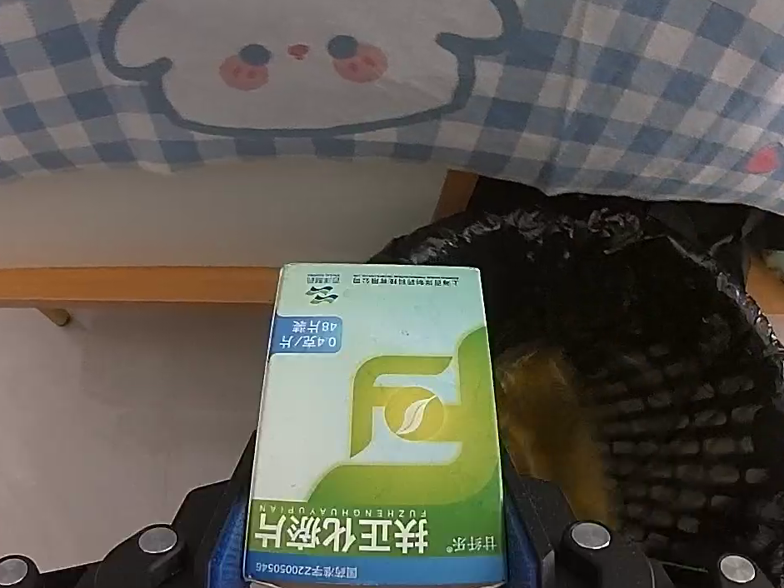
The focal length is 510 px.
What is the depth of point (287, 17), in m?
0.128
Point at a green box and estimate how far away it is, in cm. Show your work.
Location: (377, 444)
Edge pixels: (258, 427), (497, 433)
Apparent size = sqrt((497 - 258)**2 + (433 - 427)**2) = 239 px
Real size ~ 4.7 cm
Distance = focal length * real size / apparent size = 510 * 4.7 / 239 = 10.0 cm
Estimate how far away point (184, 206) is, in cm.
26.5
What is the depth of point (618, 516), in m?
0.354
